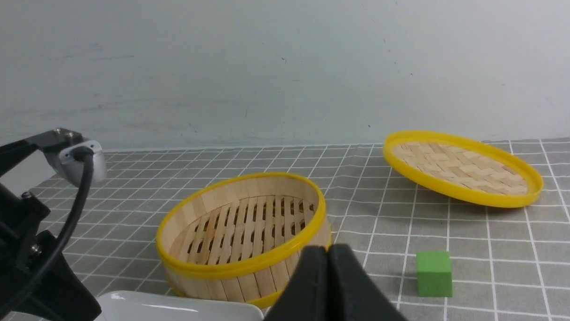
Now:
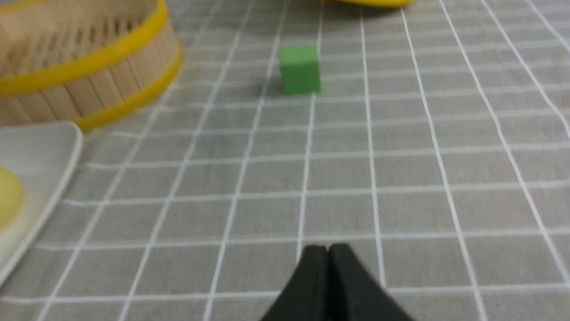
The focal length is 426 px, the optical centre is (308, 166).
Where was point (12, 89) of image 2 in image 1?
[219, 275]
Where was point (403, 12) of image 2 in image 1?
[526, 212]
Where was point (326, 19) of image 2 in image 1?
[453, 211]
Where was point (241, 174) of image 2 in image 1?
out of view
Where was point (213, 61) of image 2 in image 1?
[356, 247]
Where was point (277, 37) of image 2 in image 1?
[410, 226]
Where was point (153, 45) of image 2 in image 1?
[316, 240]
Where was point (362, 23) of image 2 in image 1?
[487, 220]
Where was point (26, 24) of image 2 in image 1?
[218, 200]
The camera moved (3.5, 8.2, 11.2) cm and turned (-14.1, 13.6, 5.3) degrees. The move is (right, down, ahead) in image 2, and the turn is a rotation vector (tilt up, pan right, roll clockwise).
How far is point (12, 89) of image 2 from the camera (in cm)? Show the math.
Match in image 1: (219, 275)
Lens distortion: small
Corrected for the turn = (219, 275) rotated by (14.1, -13.6, -5.3) degrees = (117, 185)
Disparity in x = 117 - 12 = 105 px
Pixels from centre = 117 - 308 = -191 px
Depth = (focal length * move right - pixels from centre * move ahead) / disparity = (426 * 3.5 - (-191) * 11.2) / 105 = (1491 - (-2139.2)) / 105 = 3630.2 / 105 = 34.6 cm
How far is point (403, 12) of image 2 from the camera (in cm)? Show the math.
Match in image 1: (526, 212)
Lens distortion: small
Corrected for the turn = (526, 212) rotated by (14.1, -13.6, -5.3) degrees = (410, 92)
Disparity in y = 92 - 12 = 80 px
Pixels from centre = 92 - 166 = -74 px
Depth = (focal length * move down - pixels from centre * move ahead) / disparity = (426 * 8.2 - (-74) * 11.2) / 80 = (3493.2 - (-828.8)) / 80 = 4322 / 80 = 54.0 cm
